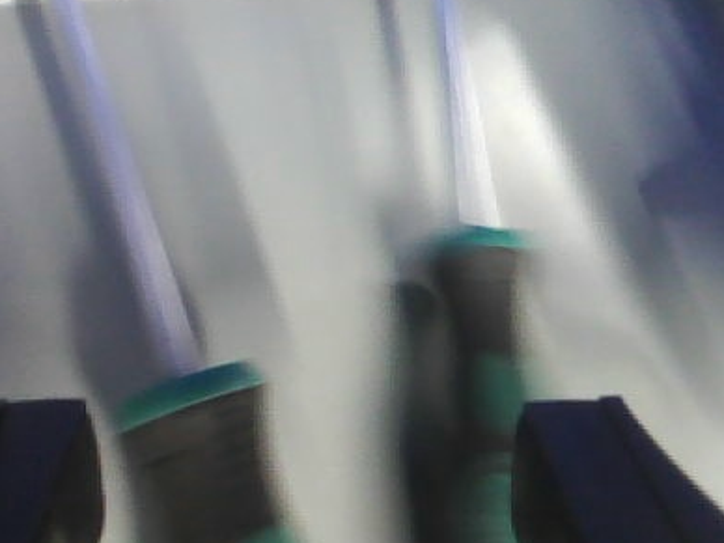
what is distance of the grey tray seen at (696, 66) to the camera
approximately 30.2 centimetres
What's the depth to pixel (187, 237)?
approximately 19.4 centimetres
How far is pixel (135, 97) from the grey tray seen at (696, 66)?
approximately 19.1 centimetres
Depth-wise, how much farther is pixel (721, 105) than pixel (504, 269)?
approximately 10.3 centimetres
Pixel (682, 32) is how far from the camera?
approximately 30.4 centimetres
